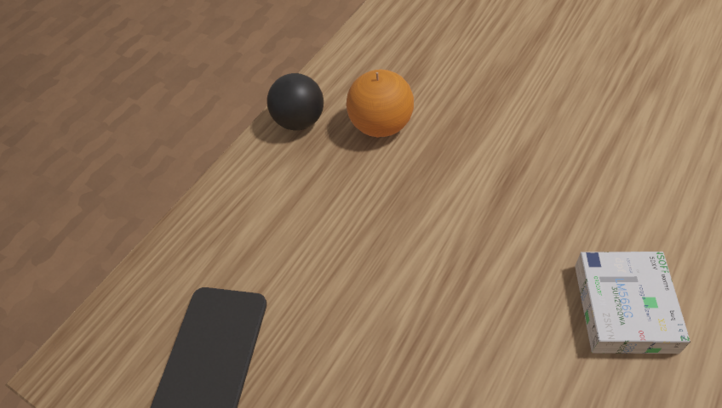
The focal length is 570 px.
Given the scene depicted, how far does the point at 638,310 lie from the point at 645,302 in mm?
11

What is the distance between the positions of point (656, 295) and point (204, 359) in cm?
40.5

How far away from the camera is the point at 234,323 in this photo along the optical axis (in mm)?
543

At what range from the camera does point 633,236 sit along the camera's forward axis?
22.25 inches

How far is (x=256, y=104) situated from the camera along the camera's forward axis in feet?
5.340

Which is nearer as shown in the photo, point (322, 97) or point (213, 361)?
point (213, 361)

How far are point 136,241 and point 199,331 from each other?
931mm

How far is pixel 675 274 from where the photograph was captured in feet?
1.762

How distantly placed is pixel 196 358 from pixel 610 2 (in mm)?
690

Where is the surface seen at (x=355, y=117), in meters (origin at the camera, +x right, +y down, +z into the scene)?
(-0.006, -0.096, 0.639)

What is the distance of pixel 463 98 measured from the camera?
2.294ft

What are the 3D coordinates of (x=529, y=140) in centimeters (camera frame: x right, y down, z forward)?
(19.1, -7.2, 65.0)

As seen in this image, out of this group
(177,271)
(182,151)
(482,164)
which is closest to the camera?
(177,271)

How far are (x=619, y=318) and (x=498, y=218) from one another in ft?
0.504

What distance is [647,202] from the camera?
587 millimetres

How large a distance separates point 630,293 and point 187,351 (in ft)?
1.318

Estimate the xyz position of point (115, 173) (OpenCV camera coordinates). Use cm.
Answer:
(-65.3, -8.0, 152.3)

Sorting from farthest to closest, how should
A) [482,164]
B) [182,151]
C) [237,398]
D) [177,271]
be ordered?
[182,151] > [482,164] > [177,271] > [237,398]

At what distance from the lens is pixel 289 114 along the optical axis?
0.648m

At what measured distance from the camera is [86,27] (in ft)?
6.319

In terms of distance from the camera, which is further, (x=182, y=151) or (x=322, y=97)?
(x=182, y=151)

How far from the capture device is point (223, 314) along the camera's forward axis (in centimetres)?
54.9

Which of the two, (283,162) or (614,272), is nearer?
(614,272)
